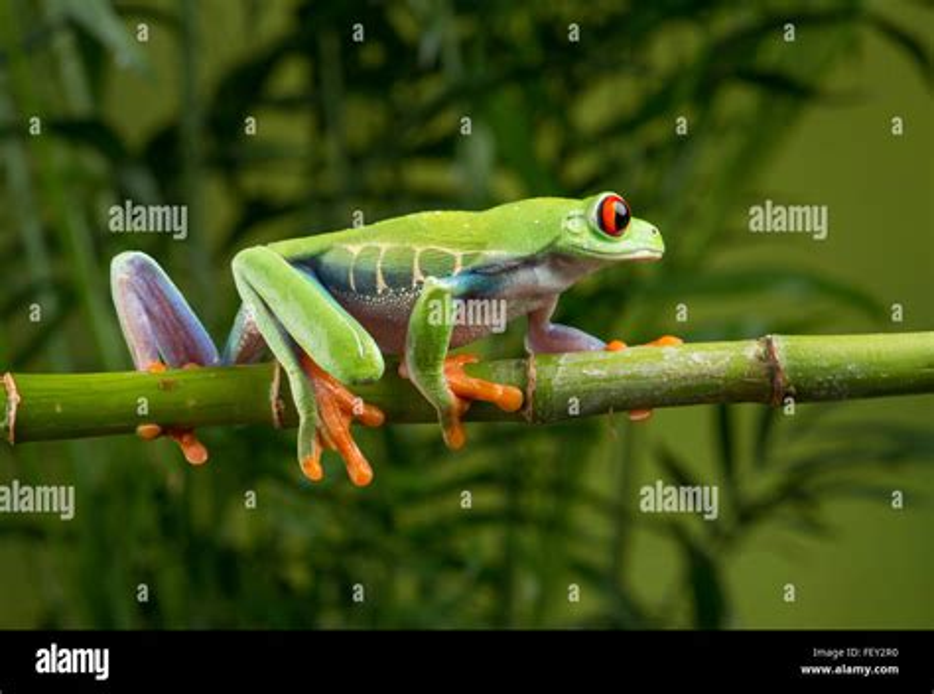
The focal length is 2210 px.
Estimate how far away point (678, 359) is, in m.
0.275
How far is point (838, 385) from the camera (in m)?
0.273
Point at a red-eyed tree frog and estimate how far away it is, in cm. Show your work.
Position in the image: (387, 308)
Endpoints: (134, 363), (663, 249)
Apparent size = √((663 − 134)² + (363 − 249)²) = 541 px
Actual size ≈ 7.3 cm
Distance from the camera = focal length × actual size / apparent size = 2210 × 7.3 / 541 = 29.8 cm
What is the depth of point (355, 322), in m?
0.299
